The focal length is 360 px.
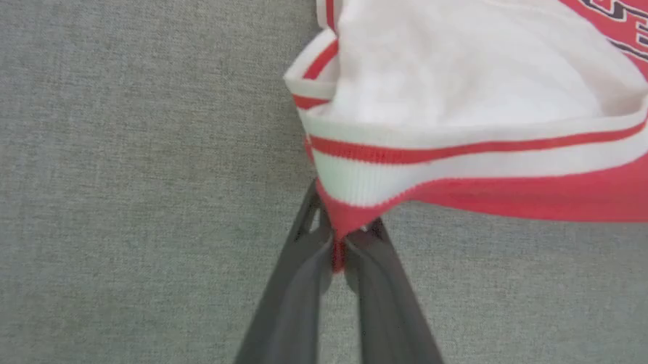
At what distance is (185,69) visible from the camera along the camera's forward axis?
15.4 centimetres

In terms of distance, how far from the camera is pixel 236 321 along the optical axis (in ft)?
0.532

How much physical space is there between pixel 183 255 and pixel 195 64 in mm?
84

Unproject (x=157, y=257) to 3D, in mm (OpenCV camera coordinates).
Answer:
(-70, 32, 151)

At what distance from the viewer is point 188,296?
155 millimetres

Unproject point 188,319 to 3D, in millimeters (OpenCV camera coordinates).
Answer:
(-59, 60, 157)

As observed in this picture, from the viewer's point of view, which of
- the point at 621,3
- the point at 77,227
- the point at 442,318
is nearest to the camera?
the point at 77,227

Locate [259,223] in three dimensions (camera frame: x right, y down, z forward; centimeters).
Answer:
(-2.9, 1.9, 16.1)

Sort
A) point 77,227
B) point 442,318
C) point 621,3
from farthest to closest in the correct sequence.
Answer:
1. point 621,3
2. point 442,318
3. point 77,227

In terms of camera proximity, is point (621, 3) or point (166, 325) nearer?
point (166, 325)

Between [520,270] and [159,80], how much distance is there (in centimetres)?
20.4

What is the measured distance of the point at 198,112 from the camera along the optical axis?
154mm

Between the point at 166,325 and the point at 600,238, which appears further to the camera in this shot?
the point at 600,238

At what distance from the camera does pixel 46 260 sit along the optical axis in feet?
0.466

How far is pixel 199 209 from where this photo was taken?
15.5 centimetres

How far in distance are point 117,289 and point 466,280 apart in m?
0.164

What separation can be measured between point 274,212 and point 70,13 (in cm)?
12.4

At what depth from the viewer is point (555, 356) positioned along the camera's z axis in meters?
0.202

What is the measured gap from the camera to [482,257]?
18.5 centimetres

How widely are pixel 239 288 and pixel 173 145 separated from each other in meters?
0.070

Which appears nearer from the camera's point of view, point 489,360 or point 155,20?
point 155,20

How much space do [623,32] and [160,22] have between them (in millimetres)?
257

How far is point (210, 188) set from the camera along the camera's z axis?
156mm
